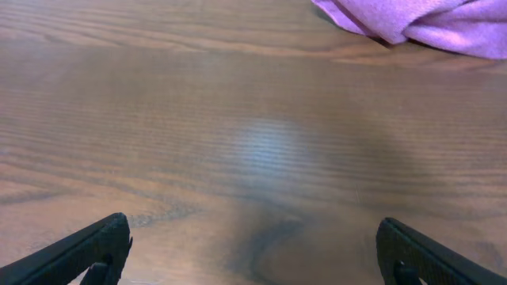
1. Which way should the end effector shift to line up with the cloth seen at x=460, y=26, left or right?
Right.
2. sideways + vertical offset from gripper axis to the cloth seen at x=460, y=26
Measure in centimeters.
Move the gripper 21.5 centimeters right and 7.0 centimeters up.
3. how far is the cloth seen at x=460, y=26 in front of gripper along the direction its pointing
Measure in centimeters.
Something like 21.8 centimeters.
